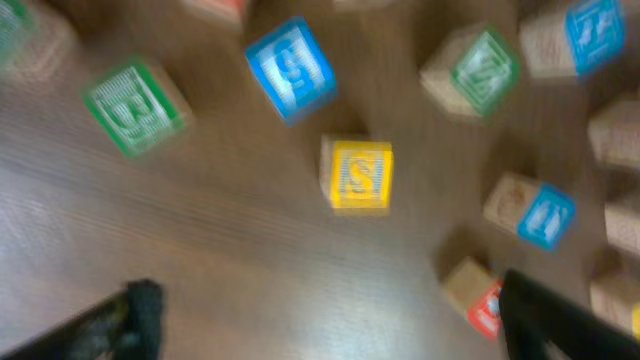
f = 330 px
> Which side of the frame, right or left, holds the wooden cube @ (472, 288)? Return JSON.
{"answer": "right"}
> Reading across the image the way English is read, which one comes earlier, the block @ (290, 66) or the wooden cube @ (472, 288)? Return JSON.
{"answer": "the block"}
